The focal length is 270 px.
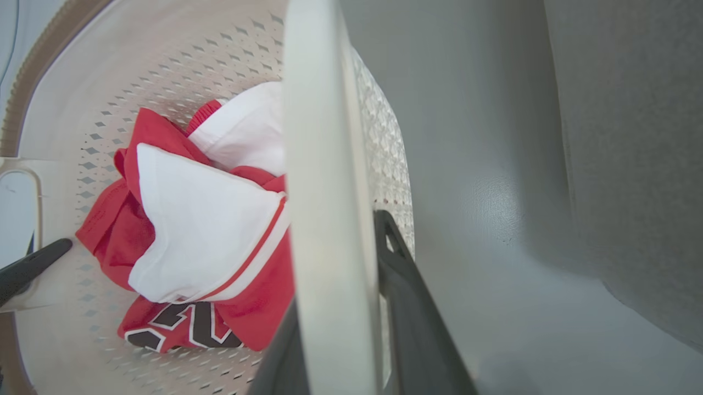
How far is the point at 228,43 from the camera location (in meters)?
0.162

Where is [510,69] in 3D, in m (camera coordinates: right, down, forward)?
(0.114, -0.091, 0.191)

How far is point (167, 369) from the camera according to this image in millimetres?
193

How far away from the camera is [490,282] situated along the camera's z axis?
197 millimetres

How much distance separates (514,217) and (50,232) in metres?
0.359

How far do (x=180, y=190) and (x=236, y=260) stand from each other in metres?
0.065

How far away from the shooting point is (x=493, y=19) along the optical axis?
0.193m

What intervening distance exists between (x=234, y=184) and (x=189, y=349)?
143 mm

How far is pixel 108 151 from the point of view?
8.46 inches

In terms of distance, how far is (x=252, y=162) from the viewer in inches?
7.80

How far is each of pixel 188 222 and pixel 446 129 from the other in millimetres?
201

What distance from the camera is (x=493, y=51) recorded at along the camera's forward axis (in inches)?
7.63

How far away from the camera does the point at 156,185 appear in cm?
19.1

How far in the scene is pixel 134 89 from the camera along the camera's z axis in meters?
0.193

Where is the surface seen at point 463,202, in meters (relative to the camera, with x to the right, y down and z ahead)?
(0.083, 0.004, 0.200)

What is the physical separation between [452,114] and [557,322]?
169 mm

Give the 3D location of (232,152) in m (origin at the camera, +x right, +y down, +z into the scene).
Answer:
(-0.088, -0.032, 0.197)

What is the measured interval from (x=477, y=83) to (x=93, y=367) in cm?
35.0
